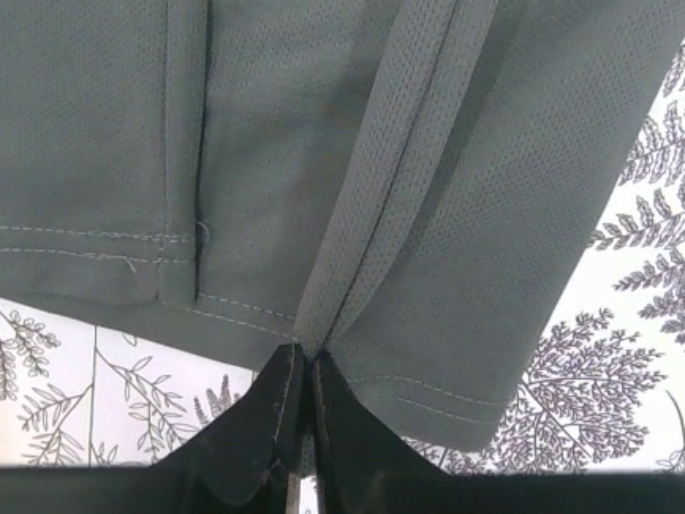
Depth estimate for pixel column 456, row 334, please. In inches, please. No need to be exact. 7 in.
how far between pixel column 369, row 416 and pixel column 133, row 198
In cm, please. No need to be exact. 10 cm.
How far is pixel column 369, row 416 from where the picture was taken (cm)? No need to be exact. 10 cm.
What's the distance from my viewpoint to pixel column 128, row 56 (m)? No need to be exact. 0.16 m.
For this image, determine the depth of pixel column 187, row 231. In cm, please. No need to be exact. 17 cm.
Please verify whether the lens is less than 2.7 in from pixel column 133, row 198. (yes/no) No.
